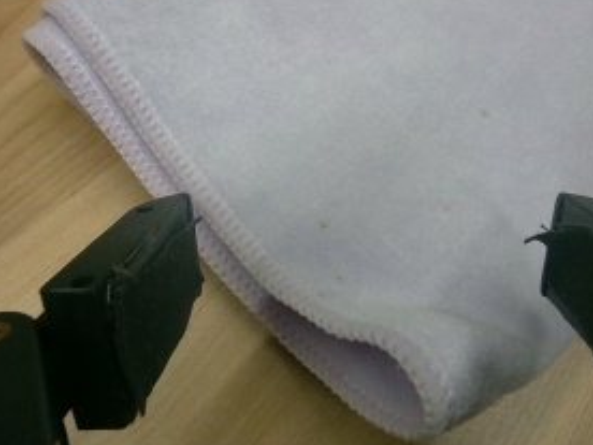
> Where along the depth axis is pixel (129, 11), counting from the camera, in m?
0.140 m
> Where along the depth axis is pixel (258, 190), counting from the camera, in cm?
11.9 cm
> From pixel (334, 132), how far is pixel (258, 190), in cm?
3.3 cm
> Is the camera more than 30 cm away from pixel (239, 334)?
no
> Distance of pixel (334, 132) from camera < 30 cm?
yes
